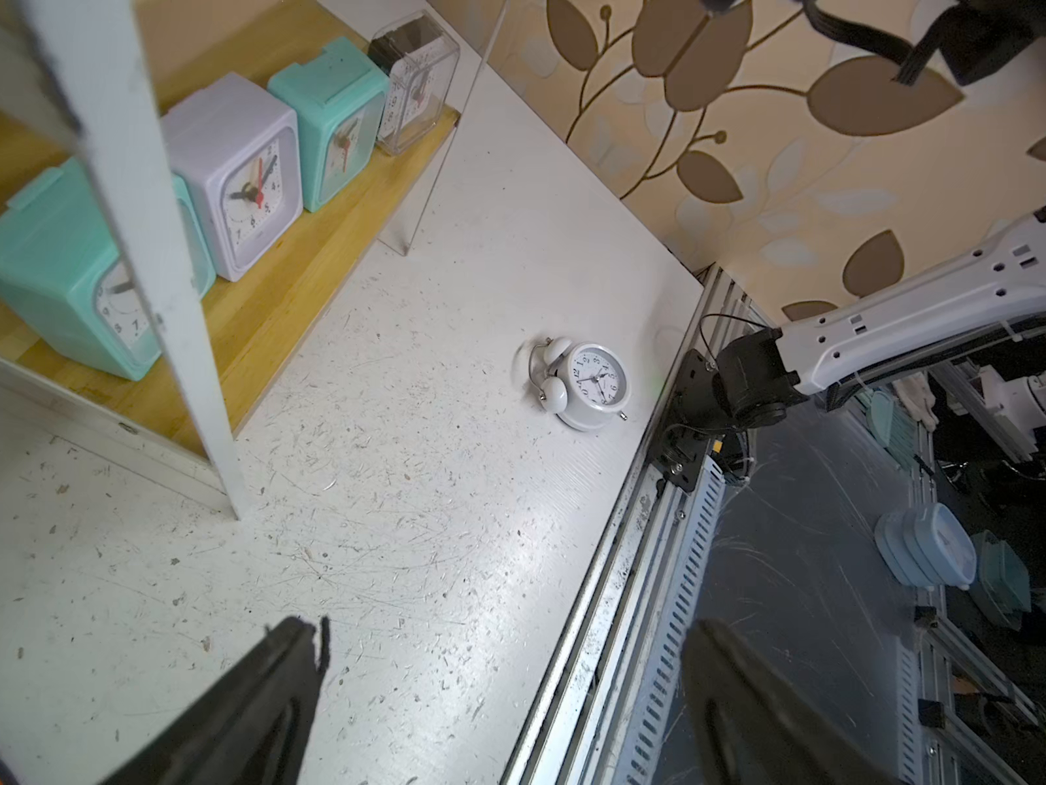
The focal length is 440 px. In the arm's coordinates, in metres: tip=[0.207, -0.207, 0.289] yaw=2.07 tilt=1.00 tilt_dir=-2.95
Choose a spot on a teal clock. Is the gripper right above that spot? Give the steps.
Teal clock: pixel (45, 257)
Spot straight below the gripper: (341, 632)
Gap right in the picture ≈ -0.130 m
Gap up in the picture ≈ 0.100 m
Picture right, in the arm's axes = (cos(yaw), sin(yaw)) = (cos(2.07), sin(2.07)) = (-0.479, 0.878)
Picture up, in the arm's axes = (-sin(yaw), cos(yaw)) = (-0.878, -0.479)
Move = gap right × picture right + gap up × picture up = -0.130 × (-0.479, 0.878) + 0.100 × (-0.878, -0.479) = (-0.026, -0.162) m
New position = tip + move = (0.207, -0.207) + (-0.026, -0.162) = (0.181, -0.369) m
Length of the move = √((-0.026)² + (-0.162)²) = 0.164 m
Lined up (within 0.02 m)? 0.164 ≥ 0.02, so no
